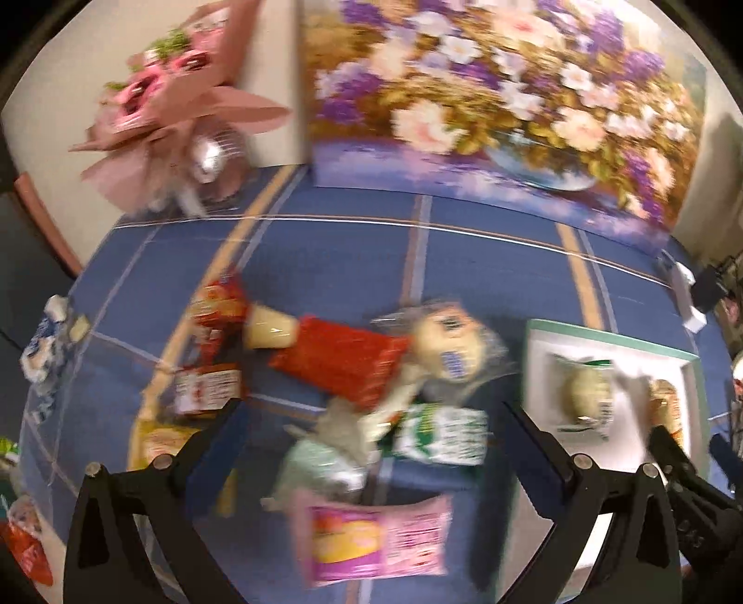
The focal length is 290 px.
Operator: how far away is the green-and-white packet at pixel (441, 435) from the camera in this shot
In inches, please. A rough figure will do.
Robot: 7
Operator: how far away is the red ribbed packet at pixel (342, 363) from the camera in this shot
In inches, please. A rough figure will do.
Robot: 8
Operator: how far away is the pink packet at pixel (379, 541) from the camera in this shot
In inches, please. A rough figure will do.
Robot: 5
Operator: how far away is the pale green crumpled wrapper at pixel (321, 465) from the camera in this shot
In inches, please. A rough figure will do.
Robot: 7
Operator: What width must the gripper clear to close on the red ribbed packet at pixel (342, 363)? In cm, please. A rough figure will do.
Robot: 5
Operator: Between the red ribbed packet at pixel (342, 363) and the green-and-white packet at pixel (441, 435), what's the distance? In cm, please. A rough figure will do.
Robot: 9
